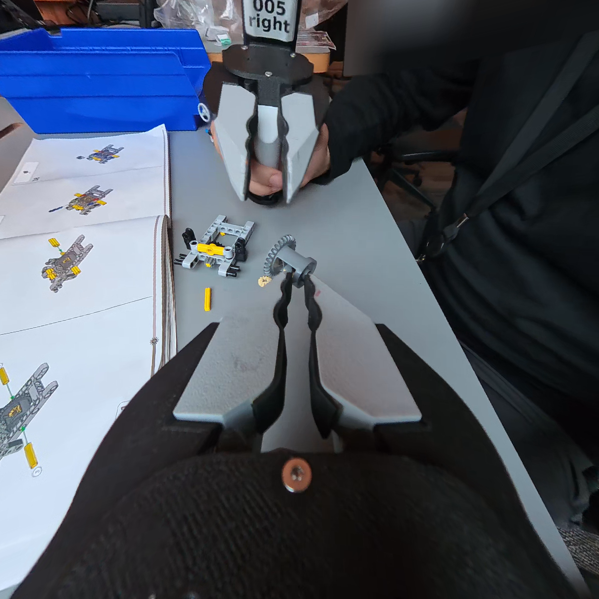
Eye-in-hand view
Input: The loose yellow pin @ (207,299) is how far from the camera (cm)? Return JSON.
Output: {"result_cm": 21.4}
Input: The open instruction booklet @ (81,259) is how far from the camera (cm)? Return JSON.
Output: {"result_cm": 23.3}
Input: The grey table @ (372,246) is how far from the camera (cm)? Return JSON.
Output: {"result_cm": 26.6}
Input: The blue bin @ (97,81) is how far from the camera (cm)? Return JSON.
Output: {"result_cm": 37.2}
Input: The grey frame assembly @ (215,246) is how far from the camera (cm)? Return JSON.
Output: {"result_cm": 22.7}
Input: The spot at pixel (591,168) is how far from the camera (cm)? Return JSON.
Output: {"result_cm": 17.8}
